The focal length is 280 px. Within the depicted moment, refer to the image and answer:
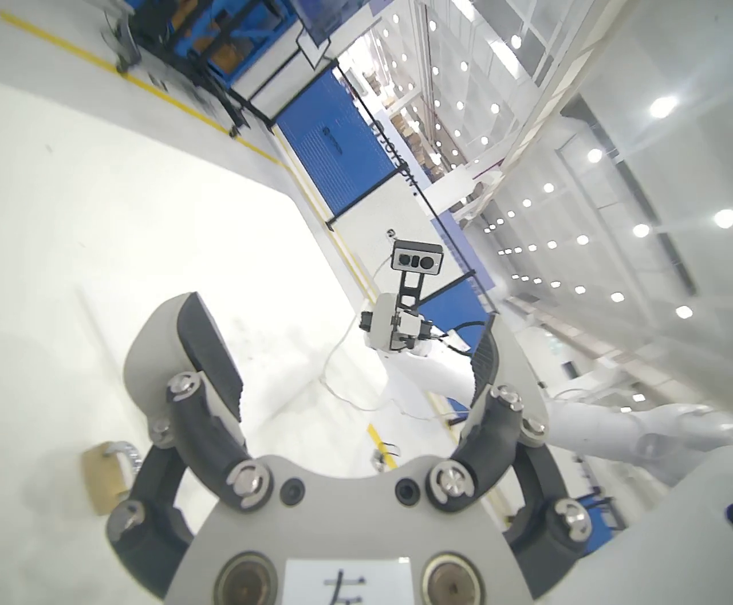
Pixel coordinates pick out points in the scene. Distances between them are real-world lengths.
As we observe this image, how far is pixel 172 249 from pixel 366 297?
289.0 centimetres

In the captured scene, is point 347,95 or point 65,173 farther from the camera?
point 347,95

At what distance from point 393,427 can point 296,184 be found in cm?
276.1

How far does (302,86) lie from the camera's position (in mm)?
2956

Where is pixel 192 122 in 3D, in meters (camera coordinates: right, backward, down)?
(-1.153, -1.847, -1.266)

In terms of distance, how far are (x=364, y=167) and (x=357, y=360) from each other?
2.92 m

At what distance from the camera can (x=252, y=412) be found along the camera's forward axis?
1.062 feet

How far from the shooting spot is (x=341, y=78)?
9.567 feet

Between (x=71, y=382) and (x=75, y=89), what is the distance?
178.1cm

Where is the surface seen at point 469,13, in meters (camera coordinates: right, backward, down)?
(1.721, -3.787, -4.367)

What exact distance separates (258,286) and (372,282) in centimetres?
295.9

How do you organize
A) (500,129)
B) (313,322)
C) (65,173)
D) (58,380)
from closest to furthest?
(58,380), (65,173), (313,322), (500,129)

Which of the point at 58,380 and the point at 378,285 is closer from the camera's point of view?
the point at 58,380

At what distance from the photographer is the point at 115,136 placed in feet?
1.08

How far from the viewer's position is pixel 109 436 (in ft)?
0.64

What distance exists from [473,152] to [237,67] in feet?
17.41

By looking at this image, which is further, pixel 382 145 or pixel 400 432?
pixel 382 145

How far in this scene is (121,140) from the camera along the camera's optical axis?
0.34 metres

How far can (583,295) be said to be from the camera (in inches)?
229.23

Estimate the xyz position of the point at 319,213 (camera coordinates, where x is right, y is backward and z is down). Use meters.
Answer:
(-0.442, -3.352, -1.085)

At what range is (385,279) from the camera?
3305 mm

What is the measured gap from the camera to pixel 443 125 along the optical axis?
5996 millimetres

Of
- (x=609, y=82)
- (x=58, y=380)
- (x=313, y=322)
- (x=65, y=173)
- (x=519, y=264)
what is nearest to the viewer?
(x=58, y=380)
